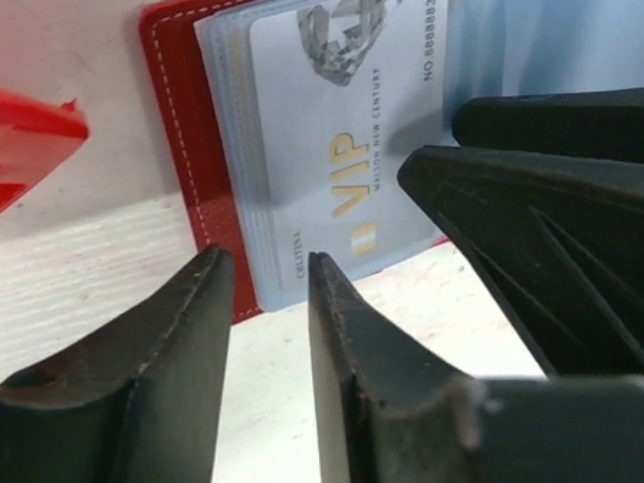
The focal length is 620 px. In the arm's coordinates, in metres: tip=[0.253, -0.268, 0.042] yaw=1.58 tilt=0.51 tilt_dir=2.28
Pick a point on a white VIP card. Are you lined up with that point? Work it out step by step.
White VIP card: at (348, 53)
Going straight down, the gripper lands at: (230, 202)
Gap right in the image: about 0.032 m
Gap up in the image: about 0.040 m
Image right, in the arm's axes = (cos(yaw), sin(yaw)) = (cos(1.58), sin(1.58)) = (-0.009, 1.000)
Image up, in the arm's axes = (-sin(yaw), cos(yaw)) = (-1.000, -0.009)
Move = gap right * image right + gap up * image up = 0.032 * (-0.009, 1.000) + 0.040 * (-1.000, -0.009) = (-0.040, 0.032) m
New position = tip + move = (0.253, -0.268) + (-0.040, 0.032) = (0.213, -0.236) m
Distance to move = sqrt((-0.040)^2 + 0.032^2) = 0.051 m
Lined up (within 0.02 m)? 0.051 >= 0.02, so no
